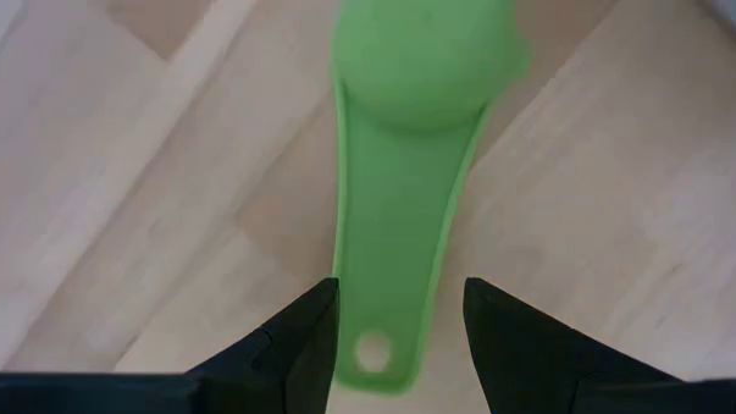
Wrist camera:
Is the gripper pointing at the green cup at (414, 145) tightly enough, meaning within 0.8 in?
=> No
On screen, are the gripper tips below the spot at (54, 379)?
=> No
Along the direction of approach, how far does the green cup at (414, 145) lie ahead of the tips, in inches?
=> About 0.6 in
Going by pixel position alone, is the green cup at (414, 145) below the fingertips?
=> No
